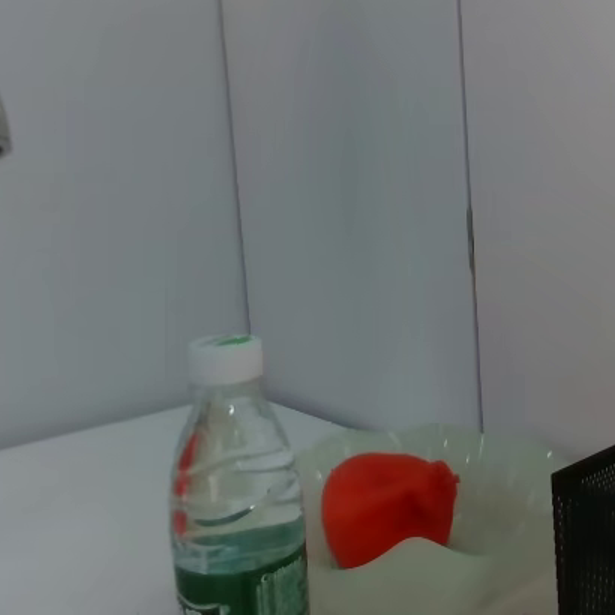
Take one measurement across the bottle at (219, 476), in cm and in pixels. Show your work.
Actual span ≈ 5.6 cm
Opposite edges: (171, 478), (297, 474)
Span in pixels = √((297 - 171)² + (478 - 474)²) = 126 px
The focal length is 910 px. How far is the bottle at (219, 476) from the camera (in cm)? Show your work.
Depth = focal length · actual span / span in pixels = 910 · 5.6 / 126 = 40.4 cm
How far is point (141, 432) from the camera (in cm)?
88.2
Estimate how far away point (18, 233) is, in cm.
86.3
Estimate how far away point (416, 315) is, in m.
0.758
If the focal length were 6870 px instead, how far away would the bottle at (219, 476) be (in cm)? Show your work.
Depth = focal length · actual span / span in pixels = 6870 · 5.6 / 126 = 305.3 cm
